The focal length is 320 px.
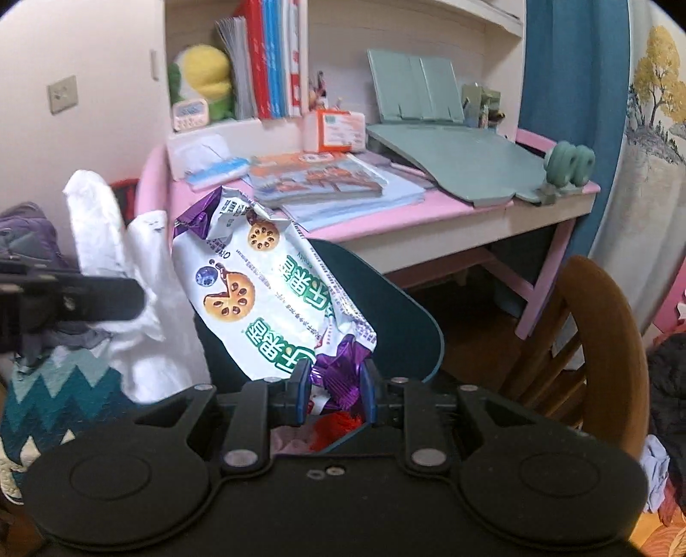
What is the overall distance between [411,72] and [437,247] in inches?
22.51

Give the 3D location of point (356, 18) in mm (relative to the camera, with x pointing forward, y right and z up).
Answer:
(637, 50, 752)

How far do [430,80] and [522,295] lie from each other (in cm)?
88.3

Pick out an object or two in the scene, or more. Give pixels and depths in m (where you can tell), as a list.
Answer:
- tissue (129, 274)
- white snack wrapper (266, 296): 0.184 m
- brown wooden chair (600, 334): 0.233 m
- pink desk (386, 214): 0.413 m
- dark teal trash bin (403, 317): 0.296 m
- zigzag teal blanket (52, 394)

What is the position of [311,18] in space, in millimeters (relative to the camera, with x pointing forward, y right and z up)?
(597, -71, 707)

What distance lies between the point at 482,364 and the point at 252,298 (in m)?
1.115

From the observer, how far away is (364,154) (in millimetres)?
653

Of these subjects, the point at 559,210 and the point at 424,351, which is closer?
the point at 424,351

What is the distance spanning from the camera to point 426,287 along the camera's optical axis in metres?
1.423

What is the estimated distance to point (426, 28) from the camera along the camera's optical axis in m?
0.721

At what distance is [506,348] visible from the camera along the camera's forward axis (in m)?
1.138

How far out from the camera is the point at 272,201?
0.398 metres

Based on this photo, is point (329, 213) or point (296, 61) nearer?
point (329, 213)

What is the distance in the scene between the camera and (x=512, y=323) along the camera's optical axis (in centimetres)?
123.6

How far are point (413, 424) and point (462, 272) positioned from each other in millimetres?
1450

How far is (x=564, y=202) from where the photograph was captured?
1.989 ft

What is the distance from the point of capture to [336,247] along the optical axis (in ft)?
1.125

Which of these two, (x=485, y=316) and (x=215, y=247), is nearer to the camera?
(x=215, y=247)
